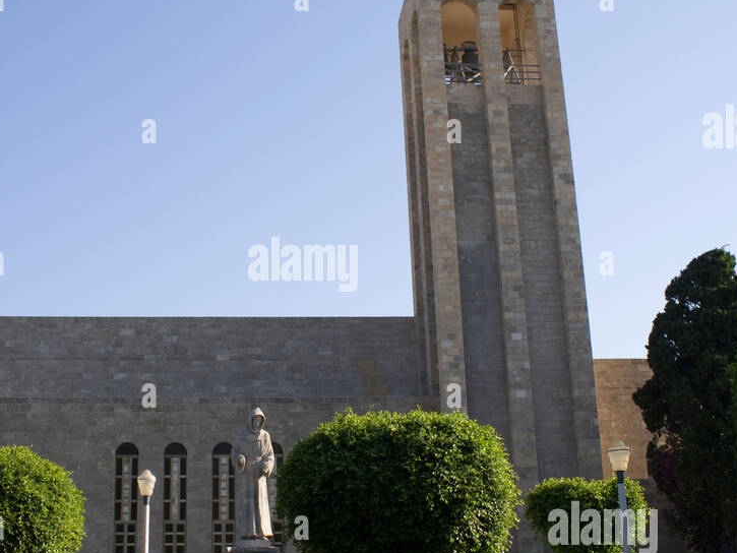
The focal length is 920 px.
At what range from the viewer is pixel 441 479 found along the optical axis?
17585 millimetres

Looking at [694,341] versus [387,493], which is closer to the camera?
[387,493]

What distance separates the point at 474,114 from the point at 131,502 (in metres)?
20.5

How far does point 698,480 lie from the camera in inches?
1213

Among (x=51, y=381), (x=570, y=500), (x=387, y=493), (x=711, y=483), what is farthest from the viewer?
(x=51, y=381)

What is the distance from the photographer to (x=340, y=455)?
1808 cm

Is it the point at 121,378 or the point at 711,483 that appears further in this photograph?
the point at 121,378

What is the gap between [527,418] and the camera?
34519 mm

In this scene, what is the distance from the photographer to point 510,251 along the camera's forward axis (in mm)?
36559

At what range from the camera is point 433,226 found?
36601 millimetres

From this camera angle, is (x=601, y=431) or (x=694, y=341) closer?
(x=694, y=341)

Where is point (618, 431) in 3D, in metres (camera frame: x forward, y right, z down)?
(39.70, 10.60, 6.63)

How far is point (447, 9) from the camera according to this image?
40.7m

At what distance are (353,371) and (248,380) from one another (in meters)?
4.49

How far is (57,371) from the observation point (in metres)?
37.6

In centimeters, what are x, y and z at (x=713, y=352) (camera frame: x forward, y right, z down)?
(3192, 1163, 259)

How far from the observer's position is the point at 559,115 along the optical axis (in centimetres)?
3873

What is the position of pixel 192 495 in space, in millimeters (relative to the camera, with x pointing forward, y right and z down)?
(32714, -6393, 7968)

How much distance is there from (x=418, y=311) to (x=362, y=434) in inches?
846

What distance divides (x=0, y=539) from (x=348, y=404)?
16.9 metres

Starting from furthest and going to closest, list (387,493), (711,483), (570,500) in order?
(711,483), (570,500), (387,493)

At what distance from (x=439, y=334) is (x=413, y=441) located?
17.3 meters

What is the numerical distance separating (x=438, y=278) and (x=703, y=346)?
973 centimetres
